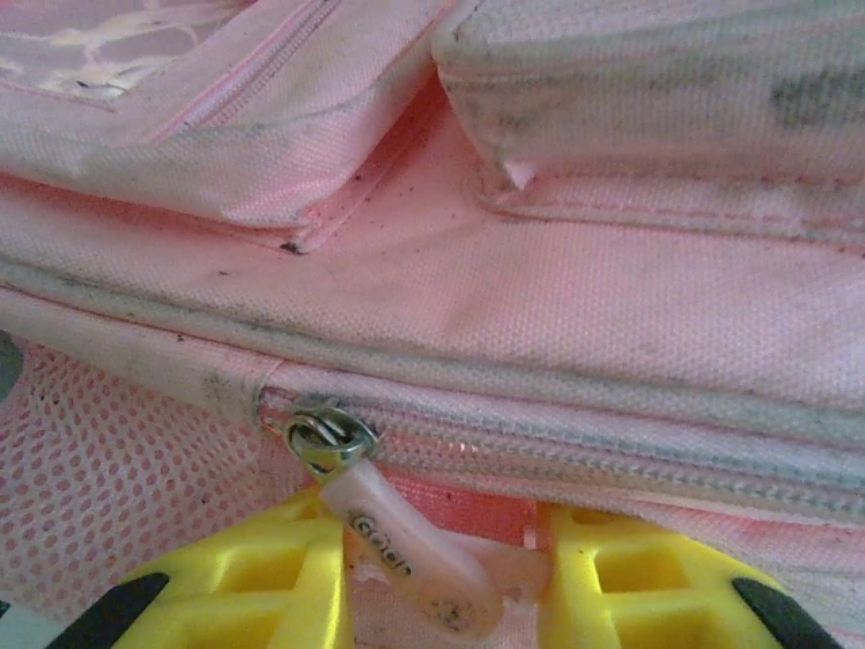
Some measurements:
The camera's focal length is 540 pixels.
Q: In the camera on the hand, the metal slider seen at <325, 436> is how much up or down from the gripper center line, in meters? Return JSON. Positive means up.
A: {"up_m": 0.021}
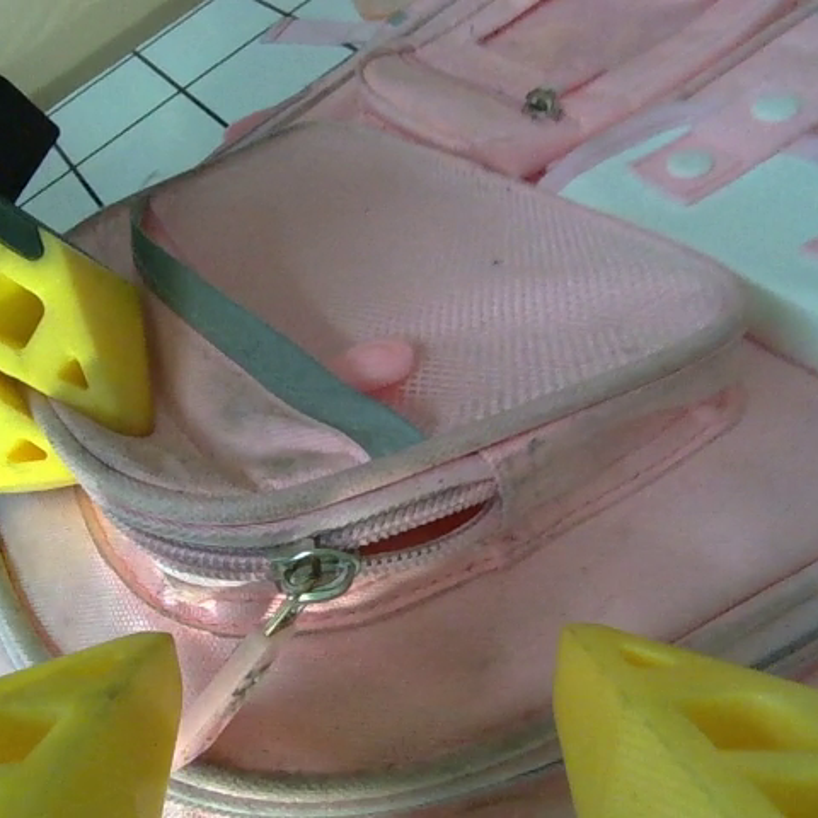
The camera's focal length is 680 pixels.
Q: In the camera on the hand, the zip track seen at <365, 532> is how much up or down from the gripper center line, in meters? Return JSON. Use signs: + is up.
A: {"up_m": 0.010}
